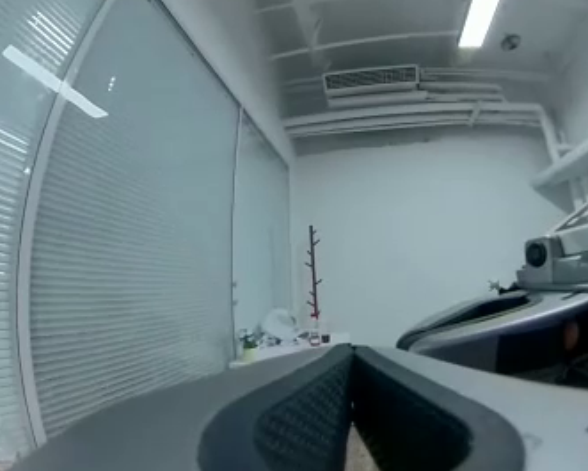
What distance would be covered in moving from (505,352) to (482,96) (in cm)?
300.5

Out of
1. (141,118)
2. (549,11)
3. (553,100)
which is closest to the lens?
(141,118)

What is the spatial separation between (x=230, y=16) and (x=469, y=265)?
2995mm

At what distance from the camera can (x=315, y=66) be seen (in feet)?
8.286

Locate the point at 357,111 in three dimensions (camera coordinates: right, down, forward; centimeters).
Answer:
(59.9, -122.9, 241.4)

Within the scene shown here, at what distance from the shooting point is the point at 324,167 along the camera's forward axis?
2.857 meters

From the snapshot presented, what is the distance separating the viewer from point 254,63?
1.974m

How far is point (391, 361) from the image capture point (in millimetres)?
89

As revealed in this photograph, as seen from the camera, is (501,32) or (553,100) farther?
(553,100)

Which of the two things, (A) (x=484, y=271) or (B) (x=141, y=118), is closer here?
(B) (x=141, y=118)

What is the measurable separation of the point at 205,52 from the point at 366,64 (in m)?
1.882

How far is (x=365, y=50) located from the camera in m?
2.291

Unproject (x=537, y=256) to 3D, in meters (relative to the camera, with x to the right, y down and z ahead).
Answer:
(0.173, 0.019, 0.144)

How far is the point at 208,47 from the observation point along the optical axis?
4.461ft

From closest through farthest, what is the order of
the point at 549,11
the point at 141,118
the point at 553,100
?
the point at 141,118
the point at 549,11
the point at 553,100

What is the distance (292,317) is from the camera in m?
2.032

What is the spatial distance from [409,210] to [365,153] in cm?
80.0

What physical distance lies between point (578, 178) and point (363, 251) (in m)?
2.494

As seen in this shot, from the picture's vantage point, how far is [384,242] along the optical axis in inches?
101.56

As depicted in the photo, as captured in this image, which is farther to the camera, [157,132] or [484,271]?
[484,271]

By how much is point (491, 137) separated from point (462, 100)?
66.3 cm

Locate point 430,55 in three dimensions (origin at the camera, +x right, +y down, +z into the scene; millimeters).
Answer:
(1362, -1891, 2198)

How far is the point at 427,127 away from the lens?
8.607 feet
